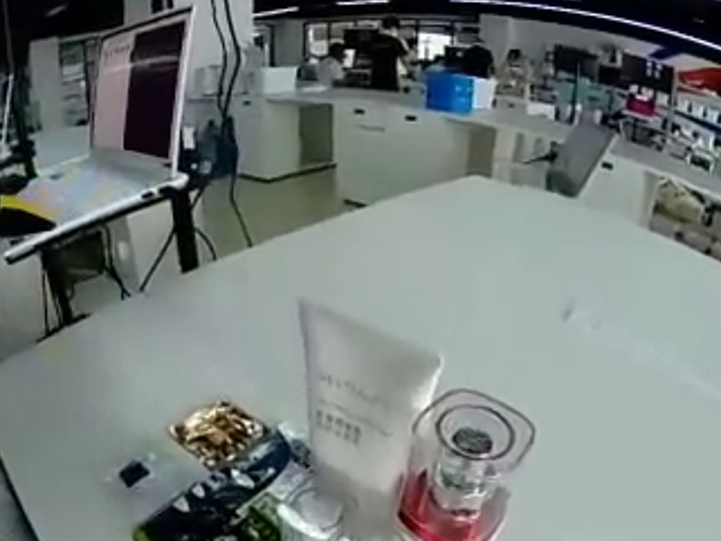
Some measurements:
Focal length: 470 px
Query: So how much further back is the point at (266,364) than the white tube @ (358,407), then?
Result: about 0.270 m
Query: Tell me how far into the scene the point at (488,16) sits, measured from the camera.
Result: about 5.124 m
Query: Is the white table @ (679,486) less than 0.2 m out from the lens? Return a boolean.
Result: false
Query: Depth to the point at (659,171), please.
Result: about 1.935 m
